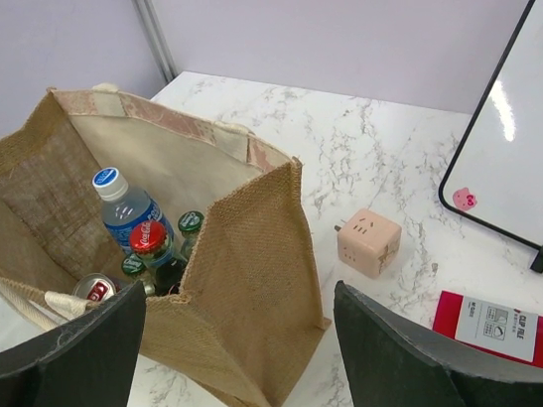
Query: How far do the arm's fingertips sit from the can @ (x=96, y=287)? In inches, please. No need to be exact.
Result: 12 inches
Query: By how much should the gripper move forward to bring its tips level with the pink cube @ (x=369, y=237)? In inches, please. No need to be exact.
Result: 9 inches
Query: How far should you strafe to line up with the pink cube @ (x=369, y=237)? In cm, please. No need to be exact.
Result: Right: 15 centimetres
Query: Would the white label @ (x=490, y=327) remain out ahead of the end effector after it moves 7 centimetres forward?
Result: Yep
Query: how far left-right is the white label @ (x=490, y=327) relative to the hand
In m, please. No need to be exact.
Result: Right: 0.26 metres
